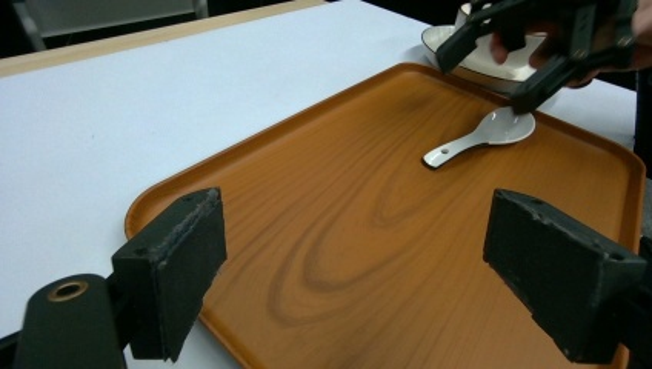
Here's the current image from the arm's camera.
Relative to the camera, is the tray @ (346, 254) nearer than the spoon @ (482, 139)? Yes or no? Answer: Yes.
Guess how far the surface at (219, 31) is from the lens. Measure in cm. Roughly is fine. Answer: 45 cm.
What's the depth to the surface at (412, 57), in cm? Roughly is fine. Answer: 46 cm.
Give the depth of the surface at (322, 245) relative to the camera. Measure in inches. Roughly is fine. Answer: 8 in.
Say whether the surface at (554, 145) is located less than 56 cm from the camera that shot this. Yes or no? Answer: Yes.
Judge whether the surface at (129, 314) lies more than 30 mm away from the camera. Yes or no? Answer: Yes.
